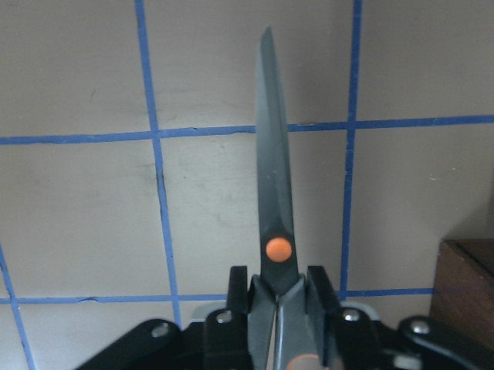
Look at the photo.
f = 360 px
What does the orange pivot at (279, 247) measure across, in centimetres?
1.0
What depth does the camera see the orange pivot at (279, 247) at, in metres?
0.143
